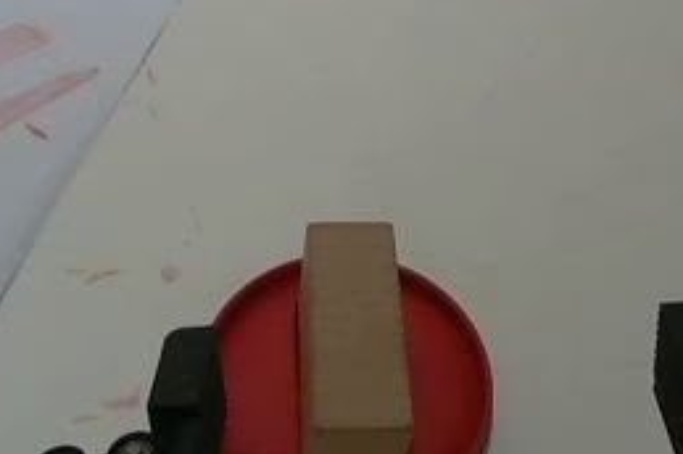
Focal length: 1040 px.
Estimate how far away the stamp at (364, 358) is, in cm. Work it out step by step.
Actual size ≈ 2.0 cm
Endpoints: (298, 360), (404, 358)
Size in pixels = √((404 − 298)² + (360 − 358)²) = 106 px
Depth = focal length × actual size / size in pixels = 1040 × 2.0 / 106 = 19.6 cm
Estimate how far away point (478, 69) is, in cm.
31.6
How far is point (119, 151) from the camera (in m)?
0.279
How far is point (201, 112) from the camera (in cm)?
29.2
